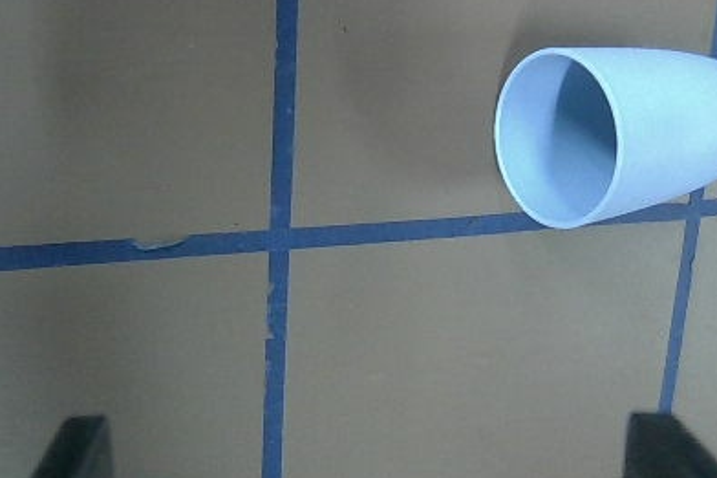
1. For the cup, what's the left/right correction for the gripper? (in inches)
4.7 inches to the right
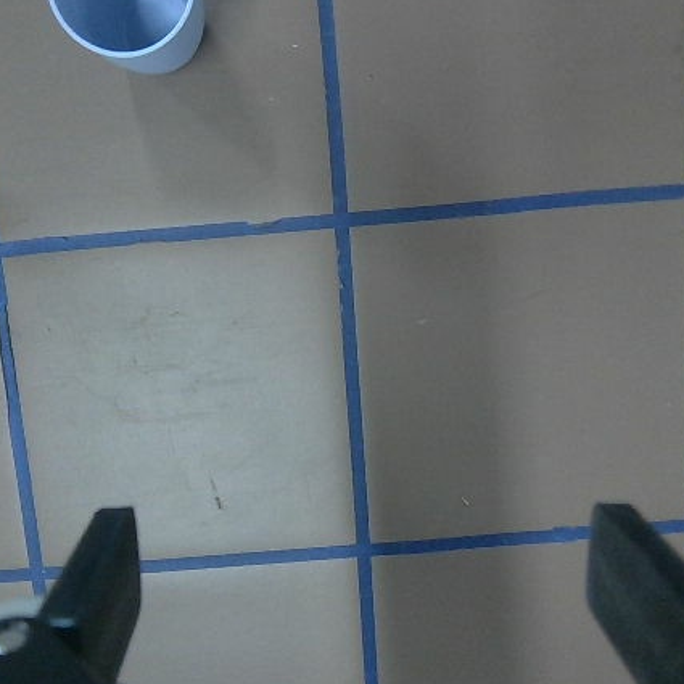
2. For the cup, what's the left/right correction for the gripper? (in inches)
5.3 inches to the left
